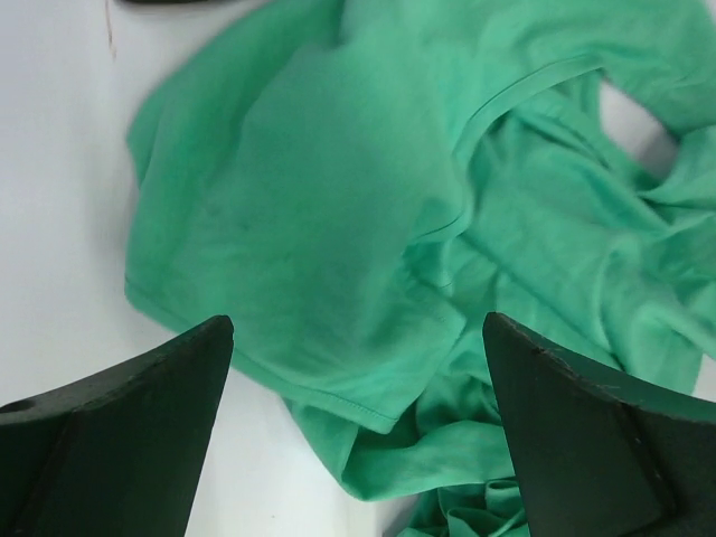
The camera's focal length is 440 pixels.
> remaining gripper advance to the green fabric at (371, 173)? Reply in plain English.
Along the gripper's pointing direction, the green fabric at (371, 173) lies ahead of the fingertips by 5.2 cm.
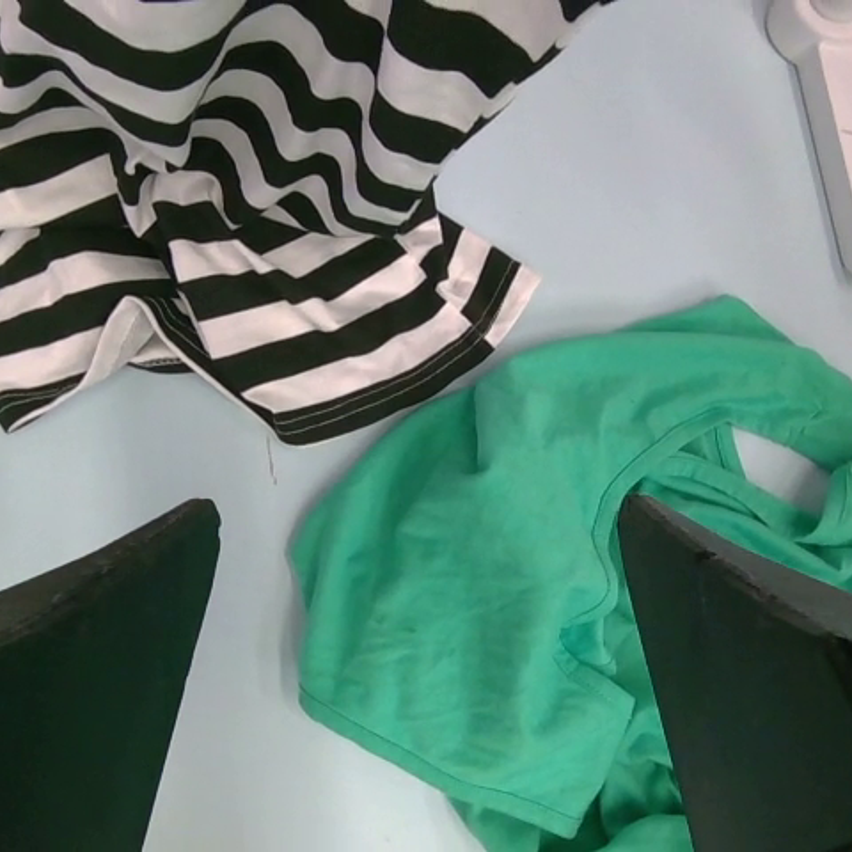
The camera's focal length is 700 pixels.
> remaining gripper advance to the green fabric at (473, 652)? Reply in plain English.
Along the gripper's pointing direction, the green fabric at (473, 652) lies ahead of the fingertips by 3.8 cm.
